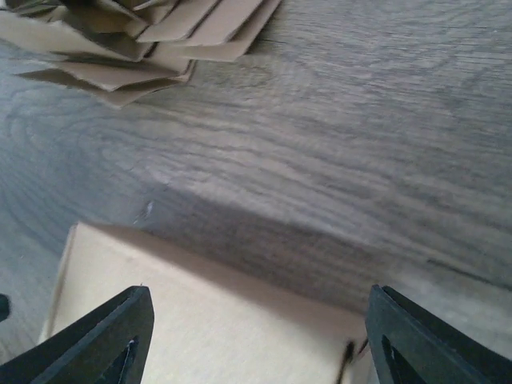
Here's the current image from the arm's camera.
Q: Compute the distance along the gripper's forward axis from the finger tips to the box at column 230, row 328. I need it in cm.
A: 2.2
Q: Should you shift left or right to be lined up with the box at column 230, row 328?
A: left
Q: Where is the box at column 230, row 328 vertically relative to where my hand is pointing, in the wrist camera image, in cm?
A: 3.5 down
